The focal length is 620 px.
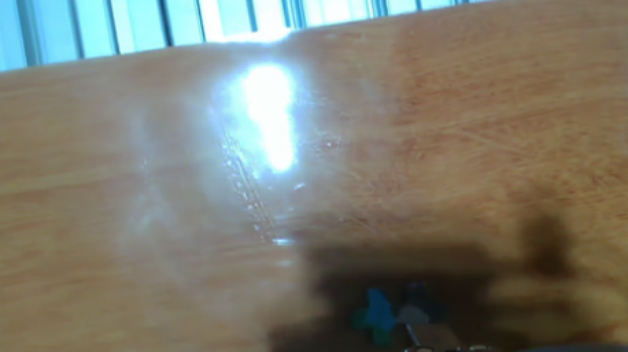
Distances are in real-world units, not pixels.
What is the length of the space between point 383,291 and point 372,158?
0.072 meters

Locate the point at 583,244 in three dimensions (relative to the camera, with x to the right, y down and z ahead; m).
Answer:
(0.148, 0.038, 0.338)

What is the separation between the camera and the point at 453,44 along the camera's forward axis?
33.8 cm

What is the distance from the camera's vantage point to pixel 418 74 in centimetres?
33.7

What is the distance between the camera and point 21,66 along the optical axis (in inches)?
13.05

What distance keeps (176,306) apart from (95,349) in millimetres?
47

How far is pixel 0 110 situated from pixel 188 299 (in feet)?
0.453

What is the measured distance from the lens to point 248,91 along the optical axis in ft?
1.093

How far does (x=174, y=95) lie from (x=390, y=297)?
15.8cm

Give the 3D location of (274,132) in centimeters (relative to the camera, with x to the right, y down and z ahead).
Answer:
(-2.1, -2.3, 33.3)

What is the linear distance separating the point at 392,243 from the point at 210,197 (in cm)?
10.1

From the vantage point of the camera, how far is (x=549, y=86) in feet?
1.115

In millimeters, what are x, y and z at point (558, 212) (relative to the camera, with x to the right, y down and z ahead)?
(134, 20, 338)

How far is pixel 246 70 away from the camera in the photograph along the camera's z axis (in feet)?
1.093

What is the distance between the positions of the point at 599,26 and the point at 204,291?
25.9 cm

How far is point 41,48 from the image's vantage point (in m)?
0.332

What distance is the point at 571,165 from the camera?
1.112 feet

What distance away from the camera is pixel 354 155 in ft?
1.097
